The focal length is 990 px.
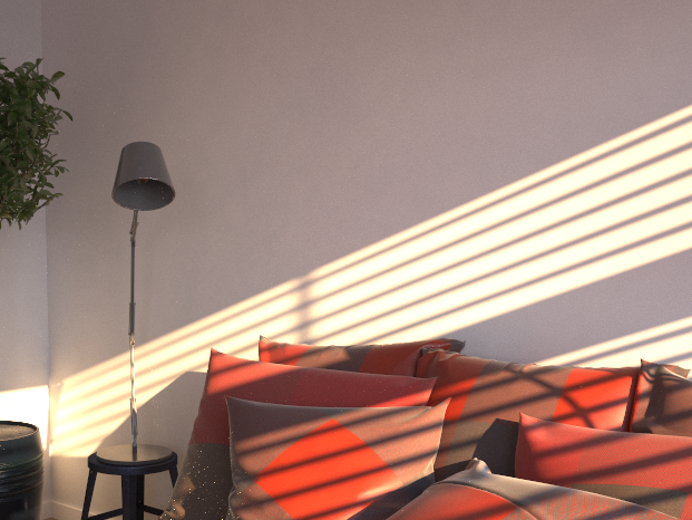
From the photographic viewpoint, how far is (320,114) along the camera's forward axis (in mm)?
3417

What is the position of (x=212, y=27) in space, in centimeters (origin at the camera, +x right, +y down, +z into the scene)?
(-49, -85, 372)

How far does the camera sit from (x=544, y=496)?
6.65ft

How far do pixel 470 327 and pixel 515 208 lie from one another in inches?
15.5

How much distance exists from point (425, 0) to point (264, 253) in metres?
1.04

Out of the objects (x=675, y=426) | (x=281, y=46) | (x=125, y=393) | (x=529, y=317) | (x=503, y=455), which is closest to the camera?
(x=675, y=426)

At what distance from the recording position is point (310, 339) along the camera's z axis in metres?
3.47

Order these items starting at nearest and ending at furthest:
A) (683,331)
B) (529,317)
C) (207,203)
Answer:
(683,331) → (529,317) → (207,203)

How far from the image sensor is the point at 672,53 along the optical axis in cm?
268

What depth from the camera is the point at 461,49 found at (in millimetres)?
3072

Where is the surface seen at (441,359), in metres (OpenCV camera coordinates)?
(0.28, 0.29, 2.85)

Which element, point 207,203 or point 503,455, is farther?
point 207,203

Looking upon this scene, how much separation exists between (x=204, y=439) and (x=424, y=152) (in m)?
1.13

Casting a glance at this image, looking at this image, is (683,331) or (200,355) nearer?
(683,331)

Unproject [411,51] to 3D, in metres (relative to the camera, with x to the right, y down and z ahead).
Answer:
(0.21, -0.65, 3.19)

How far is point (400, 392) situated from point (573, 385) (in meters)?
0.48

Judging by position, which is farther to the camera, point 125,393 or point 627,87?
point 125,393

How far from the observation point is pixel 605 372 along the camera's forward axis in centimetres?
258

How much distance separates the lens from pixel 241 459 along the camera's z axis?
255 cm

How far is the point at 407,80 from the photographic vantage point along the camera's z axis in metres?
3.20

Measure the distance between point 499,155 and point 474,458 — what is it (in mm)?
951

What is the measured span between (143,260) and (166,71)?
2.44ft

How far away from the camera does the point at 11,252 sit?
14.0 feet
